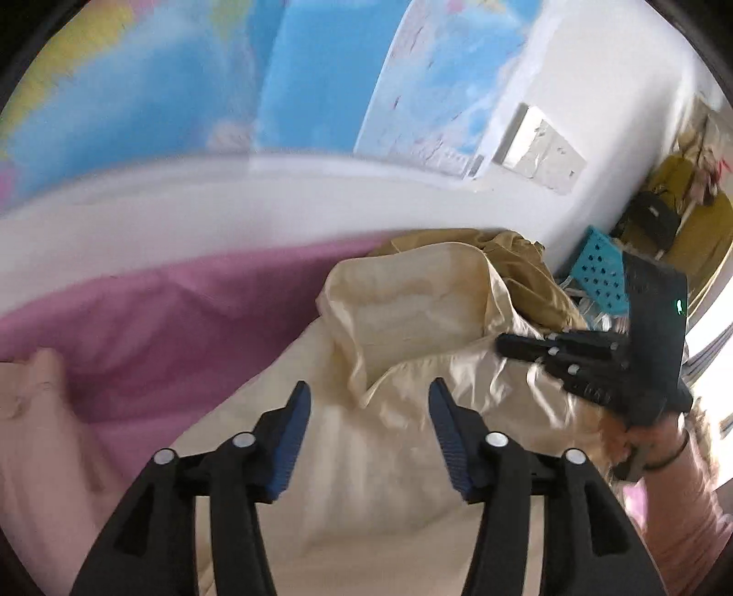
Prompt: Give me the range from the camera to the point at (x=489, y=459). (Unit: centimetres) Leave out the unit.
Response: 7

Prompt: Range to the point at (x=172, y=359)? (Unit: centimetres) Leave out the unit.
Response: 18

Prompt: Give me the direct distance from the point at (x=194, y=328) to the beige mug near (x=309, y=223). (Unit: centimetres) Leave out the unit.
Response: Not in the image.

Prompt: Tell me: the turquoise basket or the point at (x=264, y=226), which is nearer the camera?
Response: point at (x=264, y=226)

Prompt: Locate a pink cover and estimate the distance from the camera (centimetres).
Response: (x=161, y=330), 16 cm

